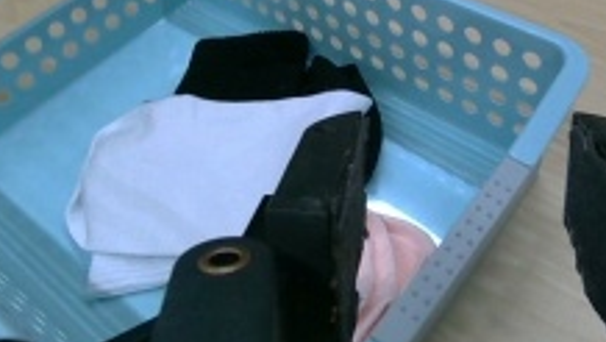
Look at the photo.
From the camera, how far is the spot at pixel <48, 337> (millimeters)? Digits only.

252

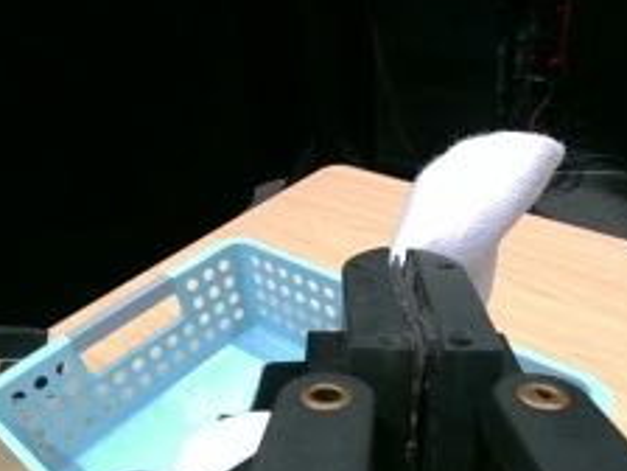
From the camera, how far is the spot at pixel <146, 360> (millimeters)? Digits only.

430

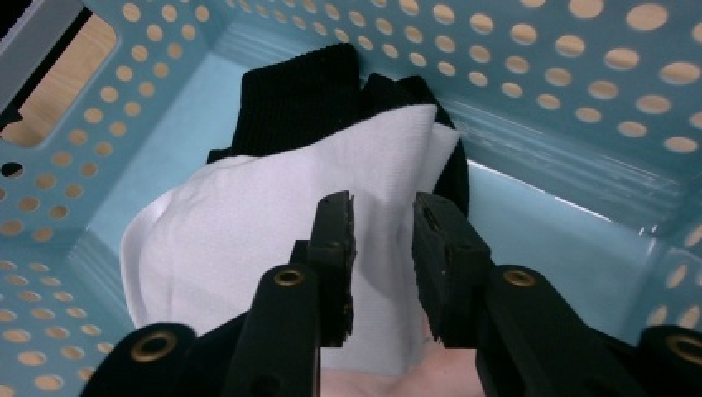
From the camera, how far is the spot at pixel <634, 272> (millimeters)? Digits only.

135

